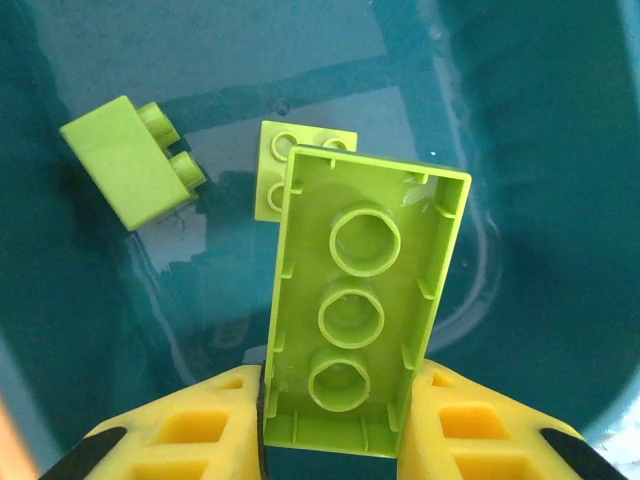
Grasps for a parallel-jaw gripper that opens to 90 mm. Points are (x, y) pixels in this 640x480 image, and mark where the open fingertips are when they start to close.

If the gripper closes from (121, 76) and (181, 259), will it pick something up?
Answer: Yes

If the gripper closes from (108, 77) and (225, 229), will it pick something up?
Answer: Yes

